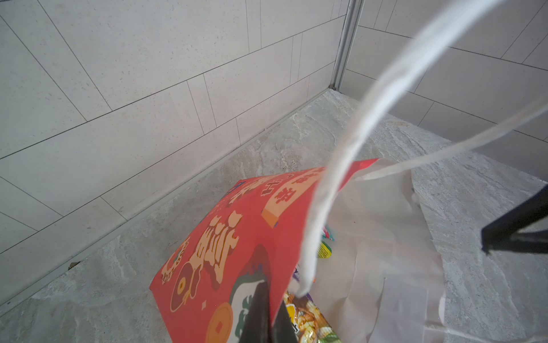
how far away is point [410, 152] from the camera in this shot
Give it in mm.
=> That's 500 millimeters.
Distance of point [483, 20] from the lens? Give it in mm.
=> Roughly 466 millimeters from the viewpoint.
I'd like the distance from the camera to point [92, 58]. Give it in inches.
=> Somewhere near 10.8 inches.
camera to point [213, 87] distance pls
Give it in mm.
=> Its depth is about 422 millimeters.
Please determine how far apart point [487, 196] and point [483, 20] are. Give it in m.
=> Roughly 0.400 meters.
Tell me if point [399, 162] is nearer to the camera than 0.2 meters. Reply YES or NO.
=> NO
